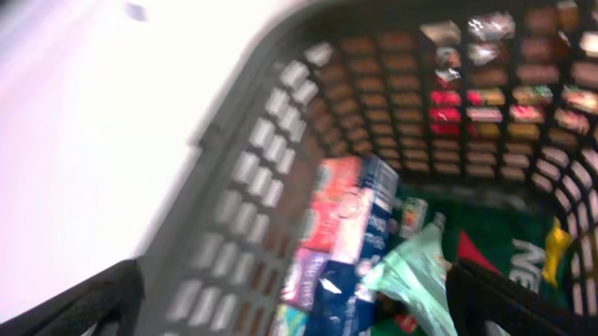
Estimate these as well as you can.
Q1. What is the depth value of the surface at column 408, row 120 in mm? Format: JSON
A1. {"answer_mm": 334}

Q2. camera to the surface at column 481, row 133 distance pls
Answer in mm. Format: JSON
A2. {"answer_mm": 309}

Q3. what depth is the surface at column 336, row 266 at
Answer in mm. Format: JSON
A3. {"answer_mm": 280}

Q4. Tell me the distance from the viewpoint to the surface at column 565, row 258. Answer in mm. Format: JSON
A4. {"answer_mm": 282}

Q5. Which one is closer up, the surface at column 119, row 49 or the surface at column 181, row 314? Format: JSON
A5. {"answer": "surface at column 181, row 314"}

